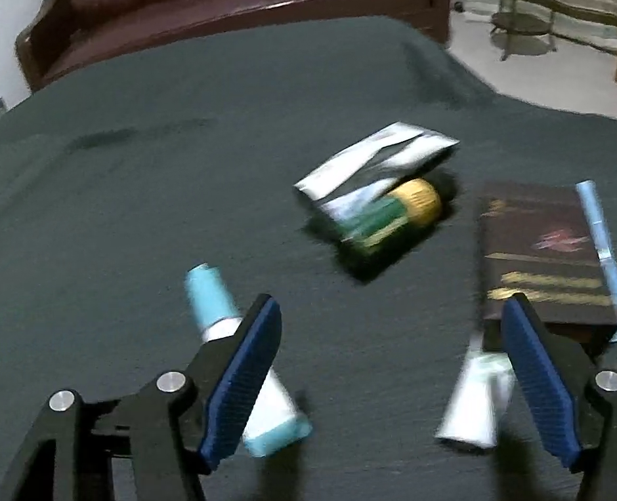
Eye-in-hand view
Between the blue cap at (212, 294) and the plant stand at (528, 25), how much farther out is the latter?
[A] 230.2 cm
[B] 121.0 cm
[B] 121.0 cm
What's the additional depth of pixel (448, 12) compared with the dark box at (543, 262)?
[A] 67.7 cm
[B] 36.5 cm
[C] 125.3 cm
[D] 19.7 cm
[C] 125.3 cm
Is the green bottle at (392, 222) out past 7.7 cm from the camera?
[A] No
[B] Yes
[B] Yes
What's the range from the camera to the cluttered dark table at (97, 197)?
[A] 85.5 cm
[B] 46.6 cm
[C] 25.4 cm
[D] 13.8 cm
[C] 25.4 cm
